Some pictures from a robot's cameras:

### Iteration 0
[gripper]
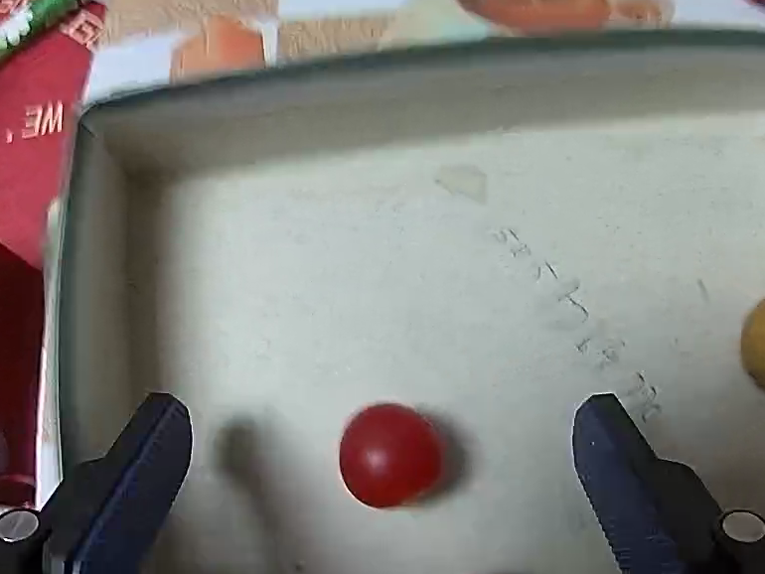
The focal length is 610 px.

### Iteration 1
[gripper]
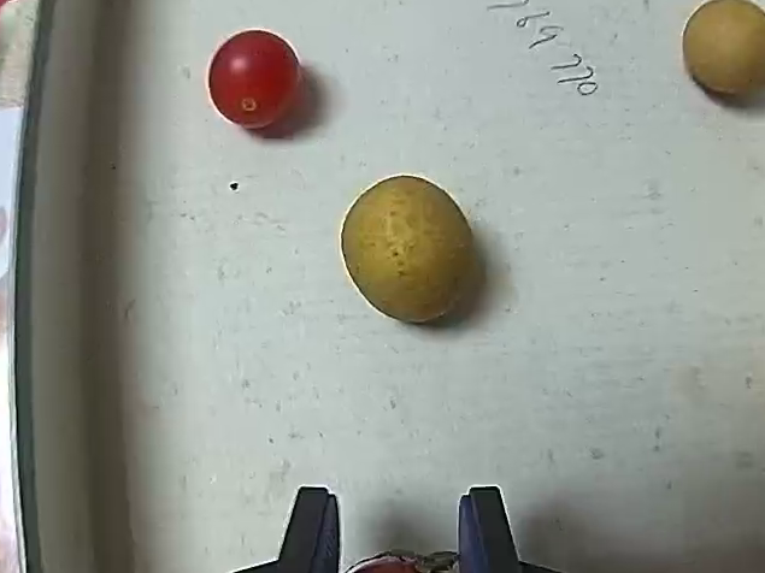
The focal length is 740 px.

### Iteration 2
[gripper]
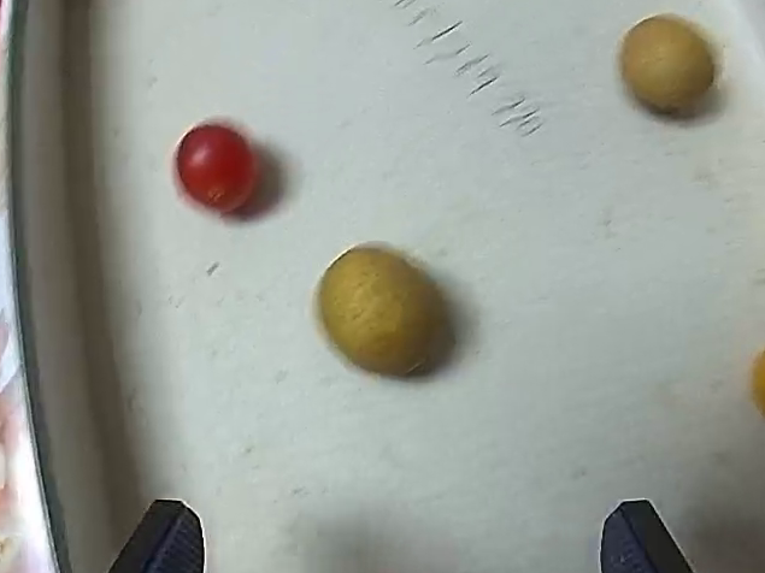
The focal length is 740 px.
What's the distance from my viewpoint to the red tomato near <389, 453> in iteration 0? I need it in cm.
The camera is 11.2 centimeters from the red tomato near <389, 453> in iteration 0.
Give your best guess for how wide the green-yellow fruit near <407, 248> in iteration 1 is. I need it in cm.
Maybe 2.7 centimeters.
